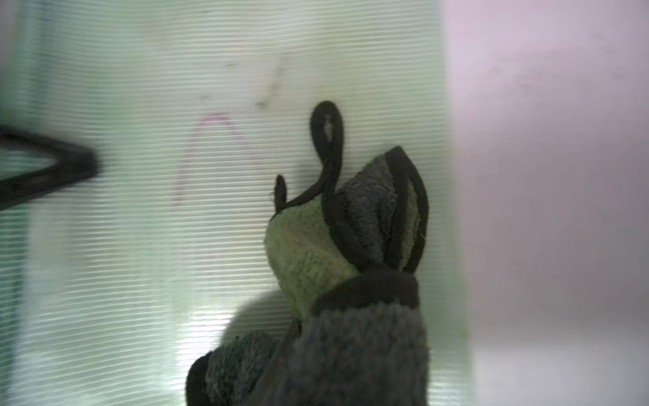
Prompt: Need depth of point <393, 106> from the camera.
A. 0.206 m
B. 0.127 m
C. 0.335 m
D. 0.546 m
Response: B

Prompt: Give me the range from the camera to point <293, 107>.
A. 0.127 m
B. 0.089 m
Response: A

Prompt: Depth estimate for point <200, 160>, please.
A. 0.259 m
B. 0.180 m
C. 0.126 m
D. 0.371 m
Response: C

